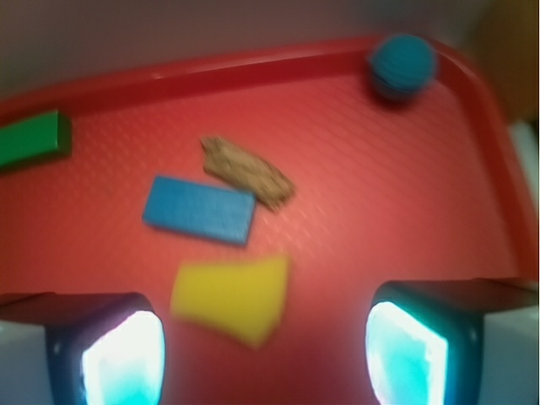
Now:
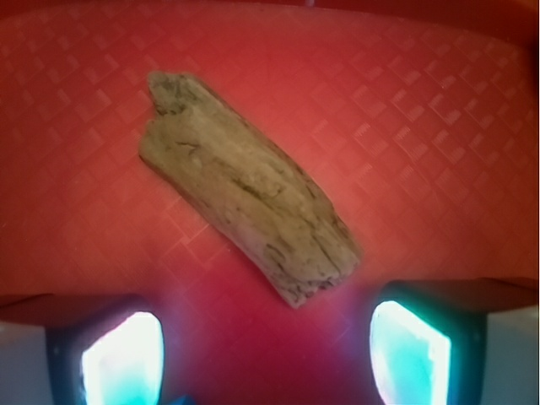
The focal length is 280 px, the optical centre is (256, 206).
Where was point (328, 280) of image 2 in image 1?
[282, 197]
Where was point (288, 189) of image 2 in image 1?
[261, 167]
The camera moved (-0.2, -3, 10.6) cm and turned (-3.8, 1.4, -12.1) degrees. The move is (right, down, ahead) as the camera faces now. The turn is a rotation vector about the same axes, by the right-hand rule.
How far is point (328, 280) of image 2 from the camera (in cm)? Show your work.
Same point in image 1: (282, 197)
Lens distortion: small
Corrected for the turn = (282, 197) rotated by (3.8, -1.4, 12.1) degrees = (279, 183)
Shift in y = 183 - 280 = -97 px
Pixels from centre = 183 - 206 = -23 px
Depth = (focal length · move down - pixels from centre · move ahead) / shift = (280 · (-3) - (-23) · 10.6) / (-97) = (-840 - (-243.8)) / (-97) = -596.2 / (-97) = 6.1 cm
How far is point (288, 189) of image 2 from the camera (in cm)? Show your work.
Same point in image 1: (261, 167)
Lens distortion: small
Corrected for the turn = (261, 167) rotated by (3.8, -1.4, 12.1) degrees = (264, 149)
Shift in y = 149 - 189 = -40 px
Pixels from centre = 149 - 206 = -57 px
Depth = (focal length · move down - pixels from centre · move ahead) / shift = (280 · (-3) - (-57) · 10.6) / (-40) = (-840 - (-604.2)) / (-40) = -235.8 / (-40) = 5.9 cm
